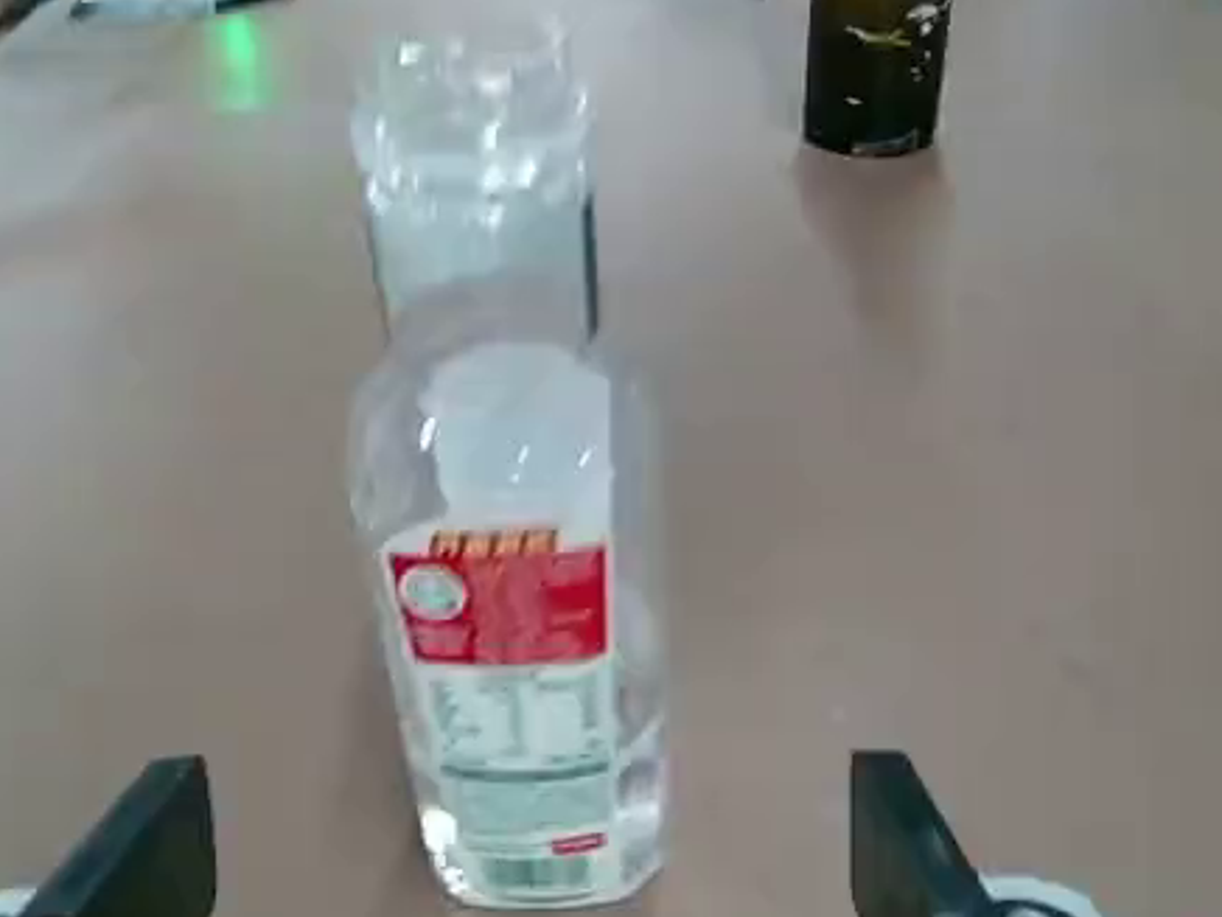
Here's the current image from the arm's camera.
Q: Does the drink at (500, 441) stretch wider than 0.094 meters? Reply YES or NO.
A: NO
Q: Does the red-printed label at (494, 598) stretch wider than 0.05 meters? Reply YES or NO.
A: NO
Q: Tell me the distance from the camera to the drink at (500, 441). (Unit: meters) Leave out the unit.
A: 0.195
